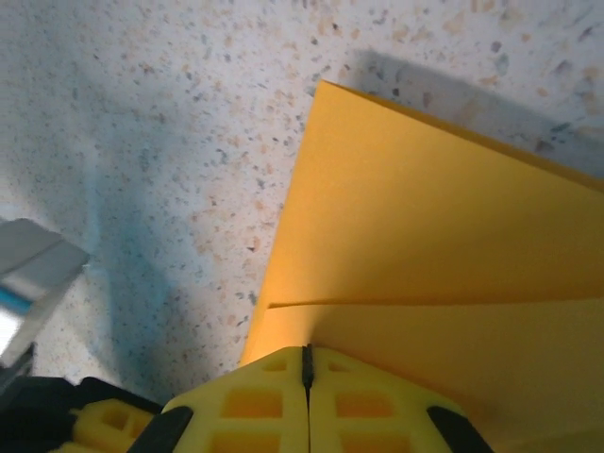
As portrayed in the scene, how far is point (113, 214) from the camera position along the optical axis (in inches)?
6.51

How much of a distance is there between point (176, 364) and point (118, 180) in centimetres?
8.2

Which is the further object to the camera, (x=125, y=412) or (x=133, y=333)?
(x=133, y=333)

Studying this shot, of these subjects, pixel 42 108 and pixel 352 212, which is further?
pixel 42 108

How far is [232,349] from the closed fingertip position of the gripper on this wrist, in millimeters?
43

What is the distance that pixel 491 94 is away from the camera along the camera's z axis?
68 mm

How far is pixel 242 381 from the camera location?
0.237 ft

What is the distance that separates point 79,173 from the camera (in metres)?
0.181

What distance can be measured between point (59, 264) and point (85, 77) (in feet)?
0.337

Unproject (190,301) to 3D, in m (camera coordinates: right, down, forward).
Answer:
(-0.042, 0.027, 0.138)

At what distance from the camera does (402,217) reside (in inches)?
2.79

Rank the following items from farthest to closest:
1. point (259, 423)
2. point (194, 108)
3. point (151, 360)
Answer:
point (151, 360)
point (194, 108)
point (259, 423)

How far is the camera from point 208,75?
11.4 cm

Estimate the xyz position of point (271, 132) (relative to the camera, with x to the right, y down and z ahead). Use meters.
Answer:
(-0.009, -0.027, 0.102)

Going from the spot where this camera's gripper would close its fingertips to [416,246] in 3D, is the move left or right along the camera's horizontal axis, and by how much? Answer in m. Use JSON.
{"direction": "right", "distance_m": 0.020}

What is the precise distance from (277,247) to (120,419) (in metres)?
0.102

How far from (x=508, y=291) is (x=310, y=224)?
4.3cm

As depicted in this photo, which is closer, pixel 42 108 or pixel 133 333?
pixel 133 333

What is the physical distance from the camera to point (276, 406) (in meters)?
0.070

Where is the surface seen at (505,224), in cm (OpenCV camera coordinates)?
(3.3, -0.1, 5.9)

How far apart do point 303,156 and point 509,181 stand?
44 millimetres

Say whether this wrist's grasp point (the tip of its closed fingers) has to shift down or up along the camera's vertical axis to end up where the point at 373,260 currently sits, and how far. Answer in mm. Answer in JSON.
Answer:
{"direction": "up", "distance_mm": 28}

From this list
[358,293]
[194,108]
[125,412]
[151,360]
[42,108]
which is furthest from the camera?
[42,108]

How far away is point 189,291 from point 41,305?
0.049m

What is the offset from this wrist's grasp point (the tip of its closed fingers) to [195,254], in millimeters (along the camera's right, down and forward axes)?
(-40, -26, 39)

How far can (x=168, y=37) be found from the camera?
0.123 m

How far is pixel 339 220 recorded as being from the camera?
0.081 m
